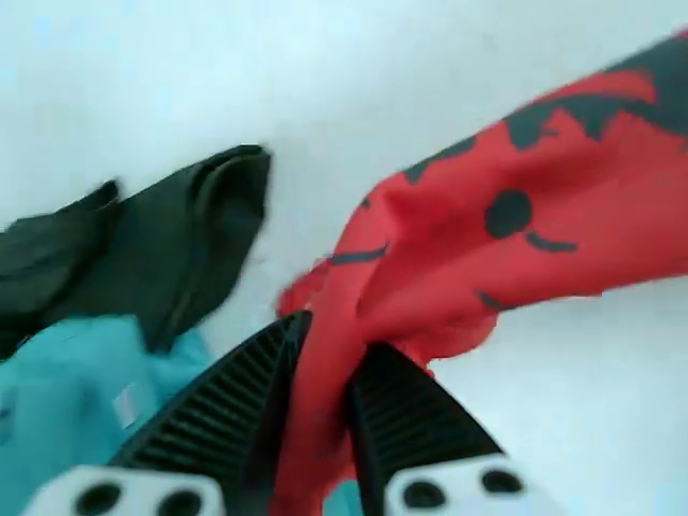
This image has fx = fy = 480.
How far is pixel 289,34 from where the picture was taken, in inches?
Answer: 9.5 inches.
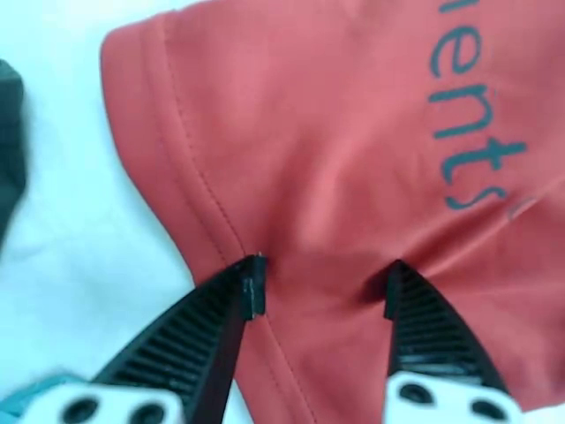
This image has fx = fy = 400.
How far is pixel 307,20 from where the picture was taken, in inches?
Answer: 4.2 inches.
